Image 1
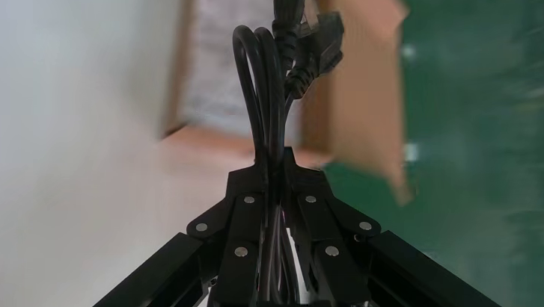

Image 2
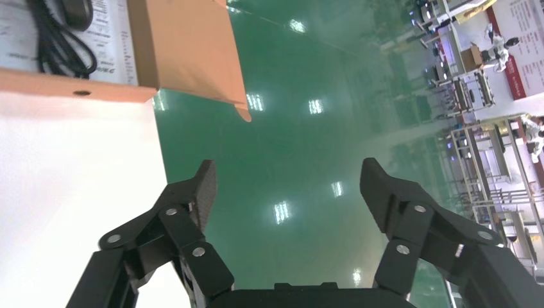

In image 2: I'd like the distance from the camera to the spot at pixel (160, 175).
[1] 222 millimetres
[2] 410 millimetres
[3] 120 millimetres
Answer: [2] 410 millimetres
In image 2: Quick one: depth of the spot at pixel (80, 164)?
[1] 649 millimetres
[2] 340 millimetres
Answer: [2] 340 millimetres
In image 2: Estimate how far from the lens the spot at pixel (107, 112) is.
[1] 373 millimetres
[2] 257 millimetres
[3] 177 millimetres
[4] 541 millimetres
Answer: [1] 373 millimetres
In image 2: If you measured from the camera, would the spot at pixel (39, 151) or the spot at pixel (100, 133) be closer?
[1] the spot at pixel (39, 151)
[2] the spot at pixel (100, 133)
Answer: [1] the spot at pixel (39, 151)
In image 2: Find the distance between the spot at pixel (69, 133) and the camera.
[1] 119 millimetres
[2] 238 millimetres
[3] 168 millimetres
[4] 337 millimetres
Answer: [4] 337 millimetres
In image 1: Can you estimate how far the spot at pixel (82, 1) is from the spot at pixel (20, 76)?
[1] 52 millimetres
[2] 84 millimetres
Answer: [2] 84 millimetres
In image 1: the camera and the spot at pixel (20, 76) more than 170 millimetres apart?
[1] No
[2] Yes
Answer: [2] Yes
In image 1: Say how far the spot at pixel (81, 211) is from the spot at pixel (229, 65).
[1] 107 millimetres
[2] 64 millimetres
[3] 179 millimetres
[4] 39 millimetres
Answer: [3] 179 millimetres
